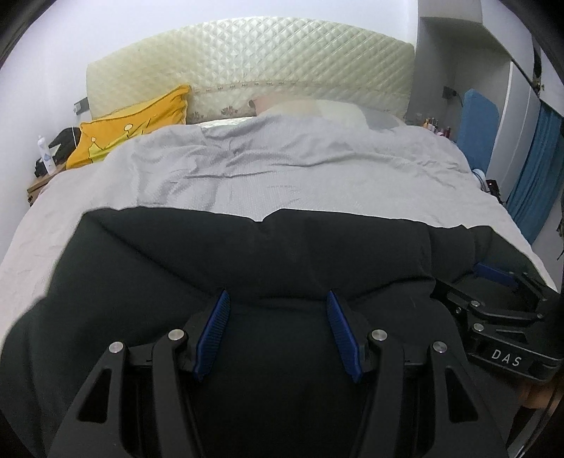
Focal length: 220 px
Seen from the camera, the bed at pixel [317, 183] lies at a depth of 44.5 centimetres.
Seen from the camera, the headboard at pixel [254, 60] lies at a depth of 72.7 centimetres.
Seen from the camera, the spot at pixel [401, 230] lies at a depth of 13.4 centimetres.
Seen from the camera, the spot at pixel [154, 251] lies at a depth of 11.6 centimetres.
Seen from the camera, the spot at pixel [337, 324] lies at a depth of 8.8 centimetres.
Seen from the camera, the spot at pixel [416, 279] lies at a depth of 12.1 centimetres.
